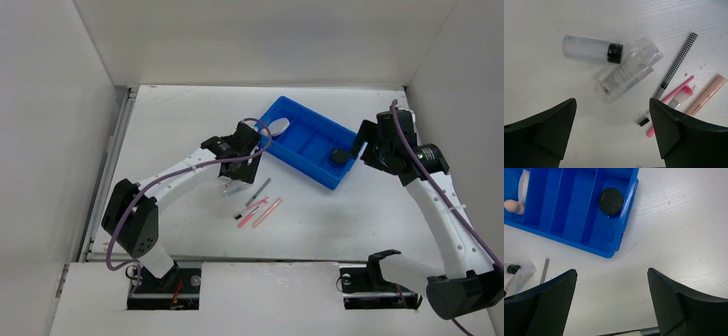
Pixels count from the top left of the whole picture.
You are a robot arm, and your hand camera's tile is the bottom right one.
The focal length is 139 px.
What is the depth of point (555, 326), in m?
0.10
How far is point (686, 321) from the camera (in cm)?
6.8
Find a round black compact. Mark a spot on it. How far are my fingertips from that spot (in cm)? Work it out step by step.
Where the fingertips would meet: pixel (611, 270), depth ≈ 14.9 cm
Round black compact: pixel (611, 201), depth ≈ 32.8 cm
Ahead = object depth - fingertip depth = 32.8 - 14.9 = 17.9 cm
Right of the fingertips ≈ -0.8 cm
Down from the fingertips ≈ -14.3 cm
Distance = √(ahead² + right² + down²) = √(17.9² + (-0.8)² + (-14.3)²) = 22.9 cm
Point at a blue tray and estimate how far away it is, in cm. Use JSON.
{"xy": [609, 243], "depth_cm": 37.1}
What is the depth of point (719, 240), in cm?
32.3
